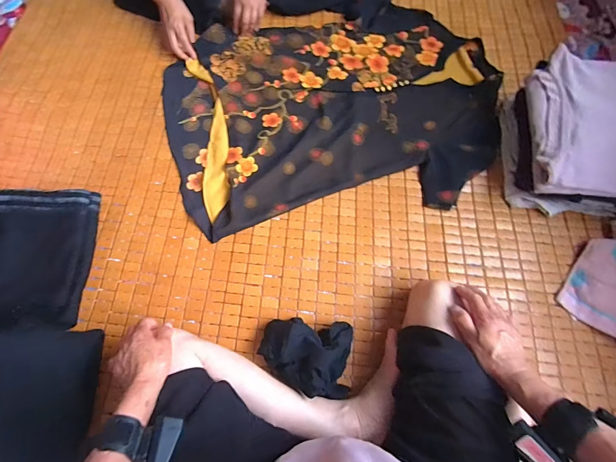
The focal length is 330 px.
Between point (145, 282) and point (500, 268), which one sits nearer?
point (145, 282)

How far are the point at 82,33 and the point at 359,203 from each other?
89.4 centimetres

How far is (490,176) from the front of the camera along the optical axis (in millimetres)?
767

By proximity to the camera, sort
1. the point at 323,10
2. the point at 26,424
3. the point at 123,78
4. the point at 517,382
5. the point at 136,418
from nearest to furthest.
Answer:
the point at 136,418
the point at 517,382
the point at 26,424
the point at 123,78
the point at 323,10

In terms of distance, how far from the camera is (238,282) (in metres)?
0.64

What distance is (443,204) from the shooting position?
719mm

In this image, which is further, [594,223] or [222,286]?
[594,223]

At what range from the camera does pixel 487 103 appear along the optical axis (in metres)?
0.83

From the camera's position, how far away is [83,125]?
74.1cm

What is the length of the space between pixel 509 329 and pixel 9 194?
90.8 cm

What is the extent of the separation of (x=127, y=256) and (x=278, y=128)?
434 millimetres

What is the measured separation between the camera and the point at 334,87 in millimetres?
838

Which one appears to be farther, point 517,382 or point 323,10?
point 323,10

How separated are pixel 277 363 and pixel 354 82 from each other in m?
0.69

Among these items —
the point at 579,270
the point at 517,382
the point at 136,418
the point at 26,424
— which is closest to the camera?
the point at 136,418

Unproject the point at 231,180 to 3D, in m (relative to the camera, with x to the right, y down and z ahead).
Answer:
(-0.169, -0.110, 0.702)

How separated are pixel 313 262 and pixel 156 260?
0.31 m

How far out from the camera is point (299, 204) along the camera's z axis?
71.4cm

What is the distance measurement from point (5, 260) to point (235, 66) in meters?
0.67

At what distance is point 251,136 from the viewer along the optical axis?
0.75 metres

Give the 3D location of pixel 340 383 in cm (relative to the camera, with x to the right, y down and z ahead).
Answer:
(5.2, 25.6, 57.4)

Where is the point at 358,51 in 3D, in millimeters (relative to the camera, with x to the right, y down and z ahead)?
(130, -477, 883)

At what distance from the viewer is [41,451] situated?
0.51 meters
